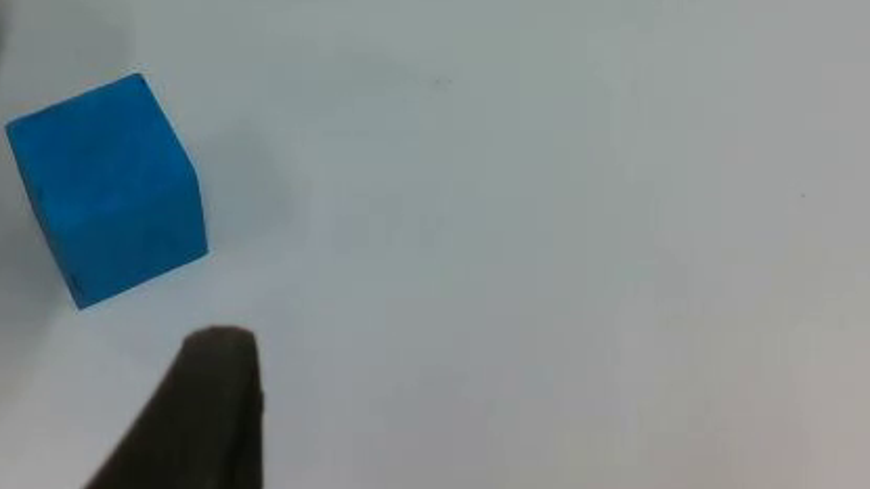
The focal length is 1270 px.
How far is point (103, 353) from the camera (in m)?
0.424
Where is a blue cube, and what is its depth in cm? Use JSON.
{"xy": [101, 160], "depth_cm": 41.3}
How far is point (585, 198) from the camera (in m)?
0.462
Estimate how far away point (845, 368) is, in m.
0.418
